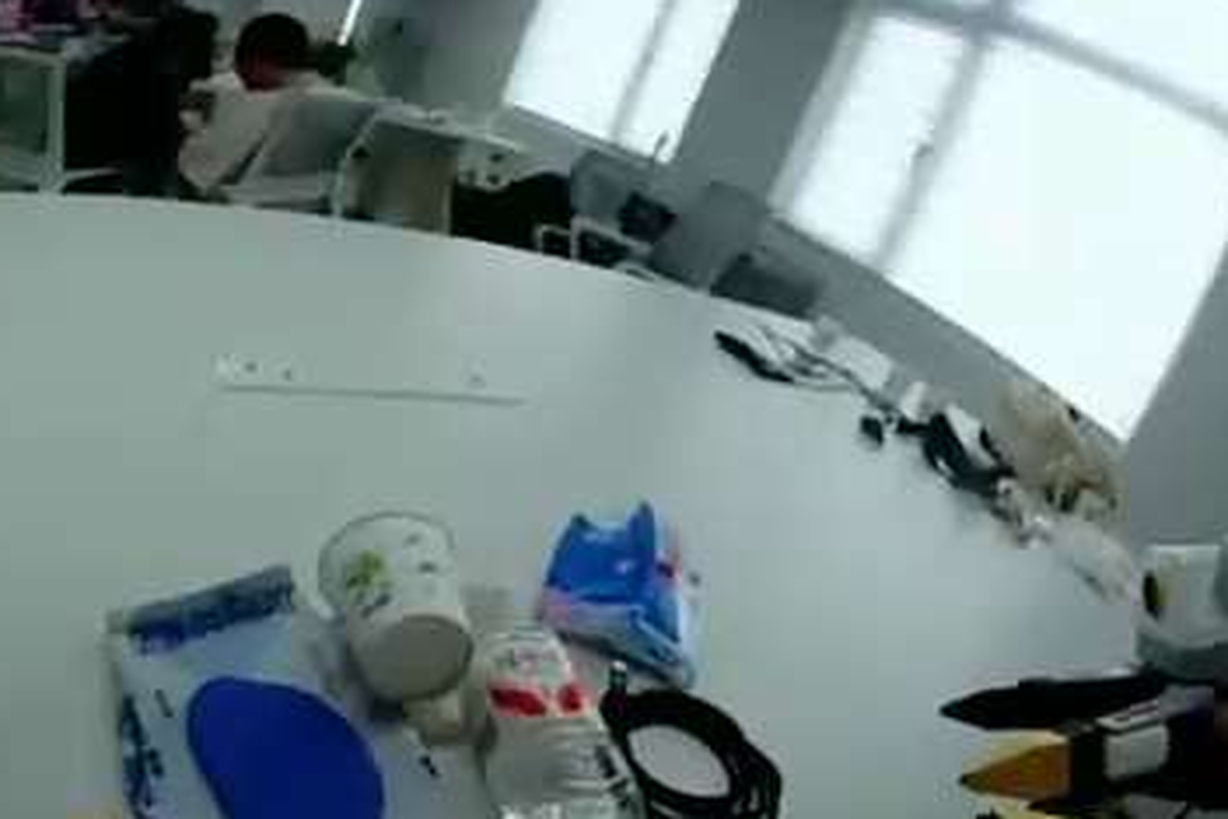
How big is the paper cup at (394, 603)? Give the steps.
Physical span ≈ 9.5 cm
Endpoints: (374, 515), (416, 699)
Span in the image = √((416 - 374)² + (699 - 515)²) = 189 px
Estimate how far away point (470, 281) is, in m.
1.028
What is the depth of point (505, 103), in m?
4.265
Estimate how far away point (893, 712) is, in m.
0.512
